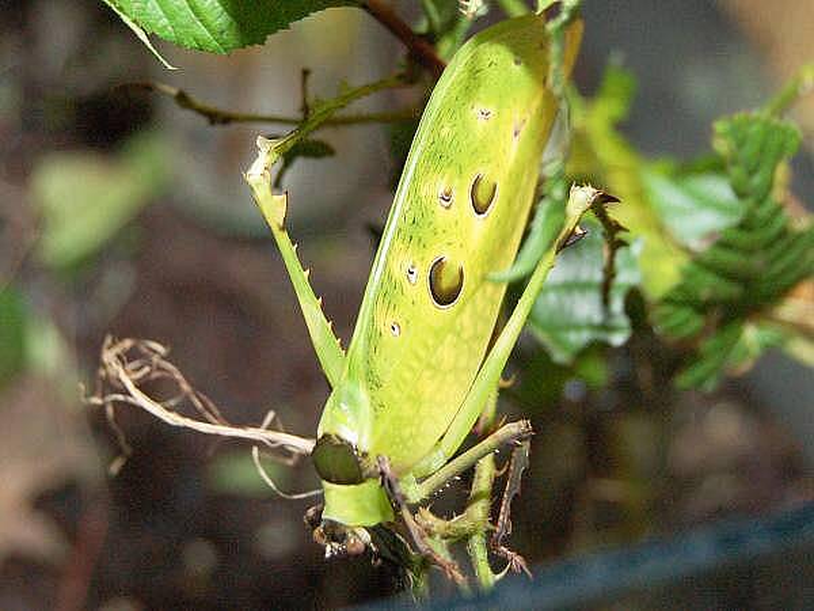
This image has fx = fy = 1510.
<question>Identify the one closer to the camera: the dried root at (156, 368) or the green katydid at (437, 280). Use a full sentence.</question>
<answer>Between the green katydid at (437, 280) and the dried root at (156, 368), the nearer to the camera turns out to be the green katydid.</answer>
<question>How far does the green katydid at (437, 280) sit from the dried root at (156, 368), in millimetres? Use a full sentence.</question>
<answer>As the crow flies, the dried root at (156, 368) to the green katydid at (437, 280) is 71 mm.</answer>
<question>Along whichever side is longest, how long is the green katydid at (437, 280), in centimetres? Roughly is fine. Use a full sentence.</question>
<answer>The real-world length of the green katydid at (437, 280) comes to approximately 8 cm.</answer>
